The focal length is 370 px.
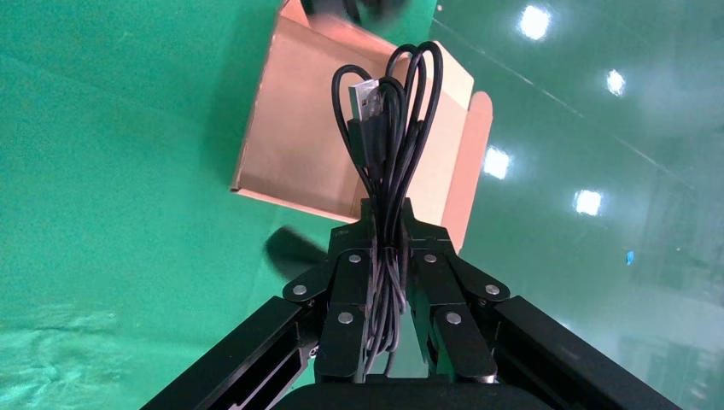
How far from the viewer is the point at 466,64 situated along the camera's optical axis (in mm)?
635

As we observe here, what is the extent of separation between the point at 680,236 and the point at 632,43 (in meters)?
0.586

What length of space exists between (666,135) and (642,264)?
355 mm

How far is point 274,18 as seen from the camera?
466 millimetres

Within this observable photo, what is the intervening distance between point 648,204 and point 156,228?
3.715 feet

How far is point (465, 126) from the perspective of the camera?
2.065ft

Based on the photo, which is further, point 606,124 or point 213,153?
point 606,124

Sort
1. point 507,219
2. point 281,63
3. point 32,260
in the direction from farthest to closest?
point 507,219 → point 281,63 → point 32,260

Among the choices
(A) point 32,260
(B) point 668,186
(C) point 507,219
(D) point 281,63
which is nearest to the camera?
(A) point 32,260

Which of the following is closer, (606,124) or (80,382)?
(80,382)

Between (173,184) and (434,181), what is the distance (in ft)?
1.230

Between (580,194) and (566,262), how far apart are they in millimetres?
156

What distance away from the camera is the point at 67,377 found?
390 mm

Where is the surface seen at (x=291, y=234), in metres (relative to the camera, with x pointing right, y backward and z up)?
(-0.097, -0.498, -0.034)

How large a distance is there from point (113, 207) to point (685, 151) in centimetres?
136.7

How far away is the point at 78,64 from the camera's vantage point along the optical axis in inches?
14.79

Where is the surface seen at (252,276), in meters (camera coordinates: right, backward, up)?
(-0.144, -0.477, -0.086)

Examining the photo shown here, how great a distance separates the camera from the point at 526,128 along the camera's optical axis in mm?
715

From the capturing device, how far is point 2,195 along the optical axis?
0.355m

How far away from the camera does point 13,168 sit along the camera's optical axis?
35.7 centimetres

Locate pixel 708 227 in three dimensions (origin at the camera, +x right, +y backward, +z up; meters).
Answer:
(1.084, -1.163, -0.059)

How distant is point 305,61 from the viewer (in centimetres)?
48.8

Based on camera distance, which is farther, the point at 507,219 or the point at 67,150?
the point at 507,219
